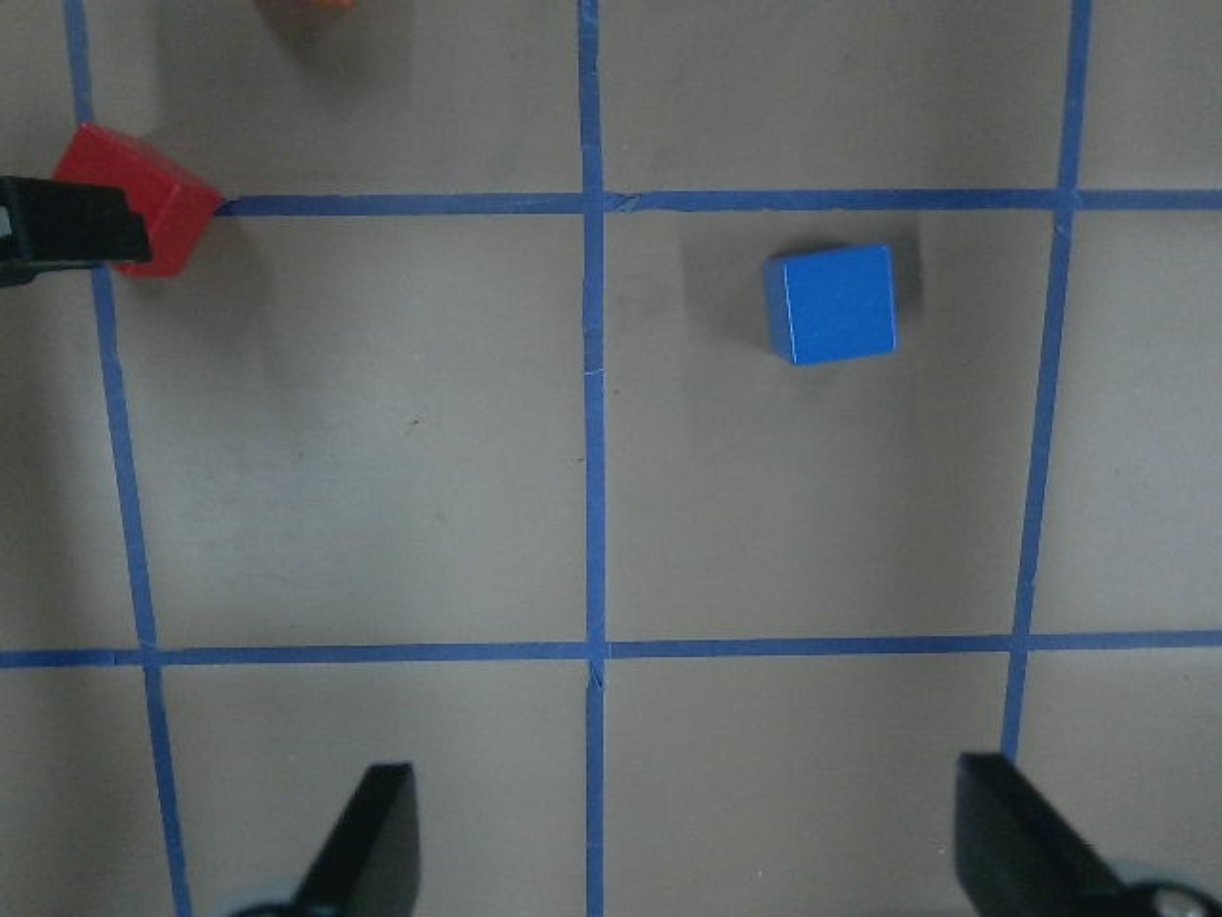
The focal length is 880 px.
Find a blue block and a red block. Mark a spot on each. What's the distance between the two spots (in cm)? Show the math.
Blue block: pixel (829, 297), depth ≈ 40.6 cm
Red block: pixel (176, 201), depth ≈ 39.5 cm
Gap in the image plane ≈ 29.8 cm
Depth gap = 40.6 − 39.5 = 1.1 cm
Straight-line distance = √(gap in the image plane² + depth gap²) = √(29.8² + 1.1²) = 29.8 cm
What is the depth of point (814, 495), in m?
0.478
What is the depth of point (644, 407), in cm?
46.5
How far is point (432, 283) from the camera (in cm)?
44.9
